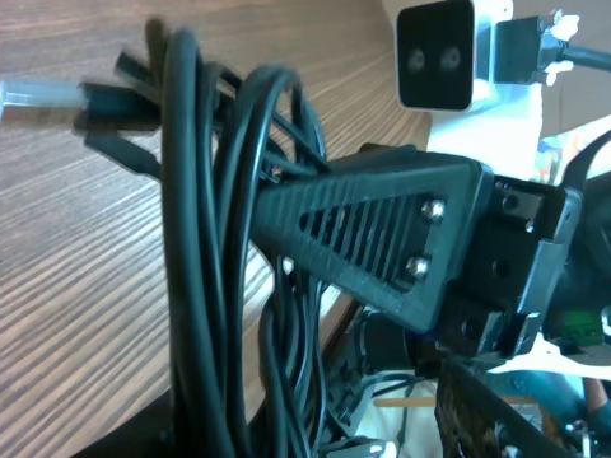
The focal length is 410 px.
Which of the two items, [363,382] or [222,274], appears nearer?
[222,274]

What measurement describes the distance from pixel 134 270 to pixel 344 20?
19.99 inches

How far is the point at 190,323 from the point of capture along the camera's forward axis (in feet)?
0.235

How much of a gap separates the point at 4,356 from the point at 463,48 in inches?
11.00

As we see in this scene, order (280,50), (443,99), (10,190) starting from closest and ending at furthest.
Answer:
(443,99)
(10,190)
(280,50)

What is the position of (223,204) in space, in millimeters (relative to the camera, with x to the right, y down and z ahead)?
(-15, -5, 79)

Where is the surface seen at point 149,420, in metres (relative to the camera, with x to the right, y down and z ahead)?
(-0.024, 0.029, 0.065)

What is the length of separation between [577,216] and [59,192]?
294 mm

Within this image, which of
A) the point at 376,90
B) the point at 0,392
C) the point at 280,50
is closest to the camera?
the point at 0,392

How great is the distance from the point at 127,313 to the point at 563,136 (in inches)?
30.89

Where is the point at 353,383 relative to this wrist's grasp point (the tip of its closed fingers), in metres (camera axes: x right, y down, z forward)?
(0.041, 0.122, 0.318)

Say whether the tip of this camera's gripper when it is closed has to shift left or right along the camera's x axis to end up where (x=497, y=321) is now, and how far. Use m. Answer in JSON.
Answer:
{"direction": "right", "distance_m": 0.058}

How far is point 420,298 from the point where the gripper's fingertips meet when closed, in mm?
57

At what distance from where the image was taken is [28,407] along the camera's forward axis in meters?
0.244

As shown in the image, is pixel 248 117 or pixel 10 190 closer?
pixel 248 117

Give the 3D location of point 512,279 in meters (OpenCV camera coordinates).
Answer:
(0.072, 0.018, 0.138)

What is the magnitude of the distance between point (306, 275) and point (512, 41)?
113 millimetres

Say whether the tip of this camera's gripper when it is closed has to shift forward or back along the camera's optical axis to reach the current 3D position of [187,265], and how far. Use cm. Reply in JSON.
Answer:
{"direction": "back", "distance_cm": 2.3}

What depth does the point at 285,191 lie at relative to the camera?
0.102m

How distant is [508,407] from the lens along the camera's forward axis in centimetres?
6.6

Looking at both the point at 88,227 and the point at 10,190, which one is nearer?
the point at 10,190

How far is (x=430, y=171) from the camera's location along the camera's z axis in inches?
5.12

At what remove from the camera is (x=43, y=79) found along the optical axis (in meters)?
0.290

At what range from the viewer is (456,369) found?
0.270ft

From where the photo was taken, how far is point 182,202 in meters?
0.073

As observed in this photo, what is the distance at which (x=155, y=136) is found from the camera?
0.344 metres

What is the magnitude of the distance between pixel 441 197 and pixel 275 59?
40.0 cm
